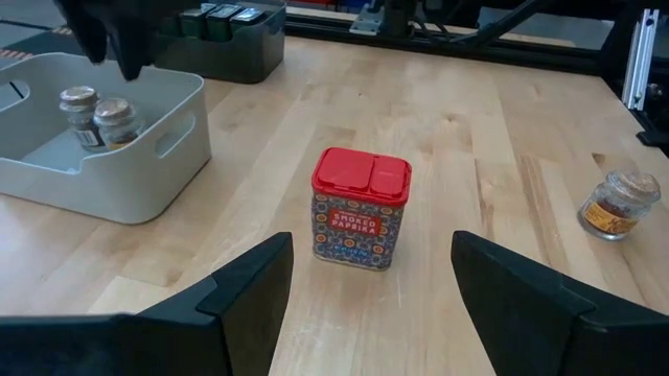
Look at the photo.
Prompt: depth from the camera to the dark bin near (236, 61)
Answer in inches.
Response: approx. 18.4in

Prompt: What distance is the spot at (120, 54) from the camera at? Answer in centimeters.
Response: approx. 28.3cm

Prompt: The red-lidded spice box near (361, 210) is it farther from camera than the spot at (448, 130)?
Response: no

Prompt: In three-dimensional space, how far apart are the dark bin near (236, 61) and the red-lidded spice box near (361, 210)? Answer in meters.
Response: approx. 0.345m

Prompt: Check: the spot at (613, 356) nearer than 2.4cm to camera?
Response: no

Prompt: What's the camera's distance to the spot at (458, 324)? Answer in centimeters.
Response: approx. 23.9cm

